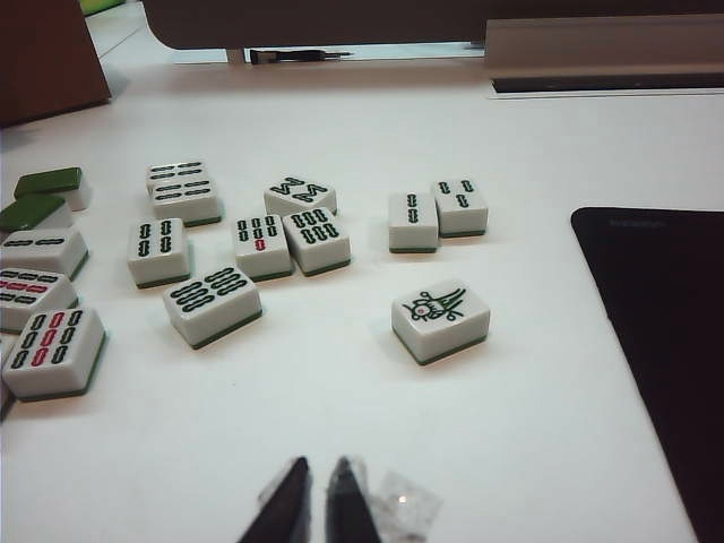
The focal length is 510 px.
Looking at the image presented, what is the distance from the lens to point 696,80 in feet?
1.954

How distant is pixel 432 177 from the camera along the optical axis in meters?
0.428

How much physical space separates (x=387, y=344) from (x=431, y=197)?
127mm

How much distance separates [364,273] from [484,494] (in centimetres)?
15.6

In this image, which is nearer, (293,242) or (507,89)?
(293,242)

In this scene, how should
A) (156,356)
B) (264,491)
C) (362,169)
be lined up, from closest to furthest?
(264,491), (156,356), (362,169)

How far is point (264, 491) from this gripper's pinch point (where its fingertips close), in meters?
0.135

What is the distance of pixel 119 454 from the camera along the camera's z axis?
0.230 metres

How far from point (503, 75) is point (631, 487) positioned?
535 millimetres

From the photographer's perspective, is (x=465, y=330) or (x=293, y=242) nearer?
(x=465, y=330)

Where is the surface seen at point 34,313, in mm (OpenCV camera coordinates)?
(-182, 22, 278)

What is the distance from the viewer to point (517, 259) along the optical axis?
336mm

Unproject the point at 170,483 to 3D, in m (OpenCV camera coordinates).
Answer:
(-0.085, 0.089, 0.218)

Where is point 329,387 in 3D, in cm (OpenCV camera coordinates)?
(-2.1, 5.7, 25.6)

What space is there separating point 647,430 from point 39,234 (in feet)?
1.205

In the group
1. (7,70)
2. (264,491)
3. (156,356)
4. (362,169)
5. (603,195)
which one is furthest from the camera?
(7,70)

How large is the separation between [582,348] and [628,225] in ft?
0.428

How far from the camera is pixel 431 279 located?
0.321 m

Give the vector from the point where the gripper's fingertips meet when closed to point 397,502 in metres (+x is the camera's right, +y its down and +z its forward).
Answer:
(0.020, 0.055, 0.114)

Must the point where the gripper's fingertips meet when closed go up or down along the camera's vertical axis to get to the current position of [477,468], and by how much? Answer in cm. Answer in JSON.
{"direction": "down", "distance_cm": 4.6}

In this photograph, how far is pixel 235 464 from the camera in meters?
0.224

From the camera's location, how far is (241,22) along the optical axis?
0.655m

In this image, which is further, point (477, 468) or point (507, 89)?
point (507, 89)

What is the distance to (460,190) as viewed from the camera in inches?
14.36

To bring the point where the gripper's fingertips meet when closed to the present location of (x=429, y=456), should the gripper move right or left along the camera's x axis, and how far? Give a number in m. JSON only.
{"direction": "right", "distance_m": 0.034}

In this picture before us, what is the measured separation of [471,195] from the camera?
359 mm

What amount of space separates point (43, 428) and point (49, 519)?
0.050 metres
